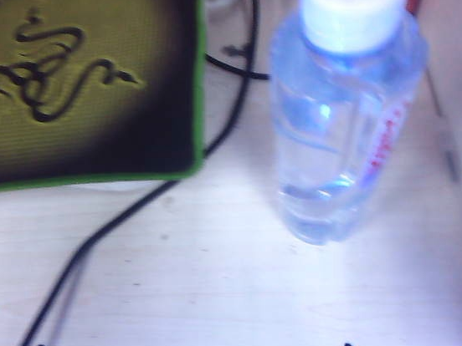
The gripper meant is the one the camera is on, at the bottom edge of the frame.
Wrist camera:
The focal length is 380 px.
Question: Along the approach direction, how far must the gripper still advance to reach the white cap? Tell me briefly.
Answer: Estimated 0.063 m.

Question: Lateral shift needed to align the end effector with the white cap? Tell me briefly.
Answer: Just about 0.043 m right.

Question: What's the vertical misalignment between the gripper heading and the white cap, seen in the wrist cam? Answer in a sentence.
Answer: Shift 0.068 m up to line up.

